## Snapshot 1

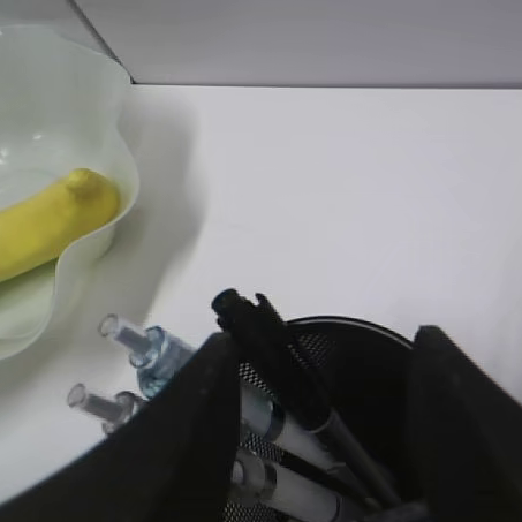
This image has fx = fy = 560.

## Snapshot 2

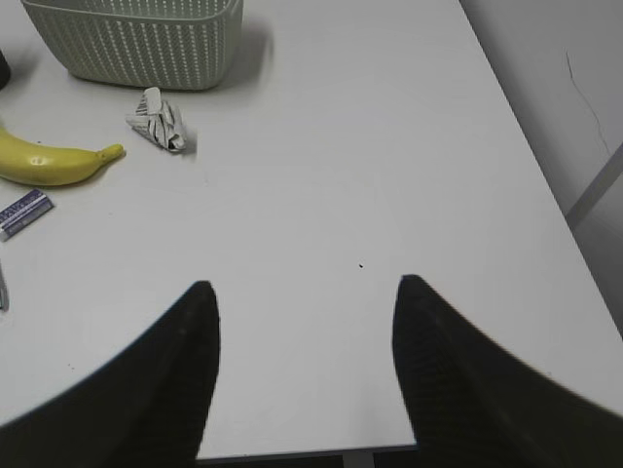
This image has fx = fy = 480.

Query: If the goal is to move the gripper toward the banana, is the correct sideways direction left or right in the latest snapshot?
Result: left
